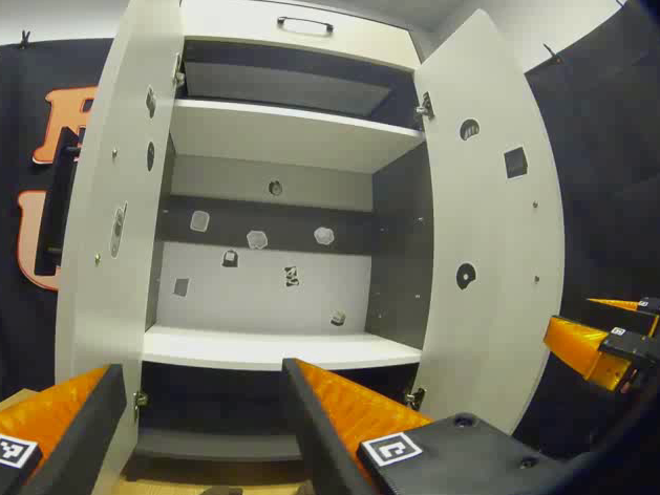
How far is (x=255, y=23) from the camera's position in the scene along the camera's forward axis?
1.753 feet

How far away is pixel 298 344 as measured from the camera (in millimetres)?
645

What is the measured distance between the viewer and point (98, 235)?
8.45 inches

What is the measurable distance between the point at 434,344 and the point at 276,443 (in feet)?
1.055

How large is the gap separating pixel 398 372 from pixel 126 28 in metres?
0.744

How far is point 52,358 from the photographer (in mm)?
732

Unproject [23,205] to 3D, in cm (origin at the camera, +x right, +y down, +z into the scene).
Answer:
(-88.9, -12.6, 68.1)

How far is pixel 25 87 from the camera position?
0.660 meters

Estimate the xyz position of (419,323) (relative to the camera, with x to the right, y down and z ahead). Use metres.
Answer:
(0.178, 0.160, 0.615)

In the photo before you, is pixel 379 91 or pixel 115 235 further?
pixel 379 91

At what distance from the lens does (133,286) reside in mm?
350

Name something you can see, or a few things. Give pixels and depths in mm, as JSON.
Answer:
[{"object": "shoe cabinet", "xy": [268, 178], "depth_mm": 799}]

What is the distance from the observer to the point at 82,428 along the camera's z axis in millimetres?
73

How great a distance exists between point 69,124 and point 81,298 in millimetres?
974

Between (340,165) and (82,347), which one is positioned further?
(340,165)

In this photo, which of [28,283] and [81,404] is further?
[28,283]

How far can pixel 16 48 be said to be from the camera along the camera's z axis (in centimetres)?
61.4

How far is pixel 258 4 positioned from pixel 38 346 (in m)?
1.245
